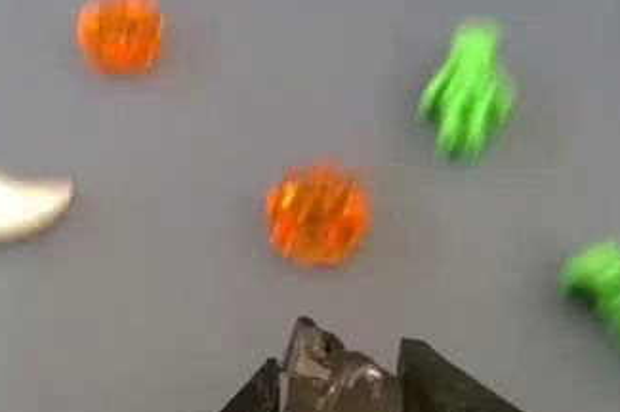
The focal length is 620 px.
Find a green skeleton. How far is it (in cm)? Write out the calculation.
Location: (470, 92)
Edge pixels: (436, 74), (508, 111)
Size in pixels = √((508 - 436)² + (111 - 74)²) = 81 px
True size ≈ 2.0 cm
Depth = focal length × true size / size in pixels = 620 × 2.0 / 81 = 15.3 cm
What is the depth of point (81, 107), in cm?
17.2
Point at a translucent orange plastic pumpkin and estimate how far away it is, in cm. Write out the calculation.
Location: (317, 205)
Edge pixels: (268, 218), (371, 211)
Size in pixels = √((371 - 268)² + (218 - 211)²) = 103 px
True size ≈ 2.4 cm
Depth = focal length × true size / size in pixels = 620 × 2.4 / 103 = 14.4 cm
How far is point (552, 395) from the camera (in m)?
0.126
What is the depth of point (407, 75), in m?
0.168
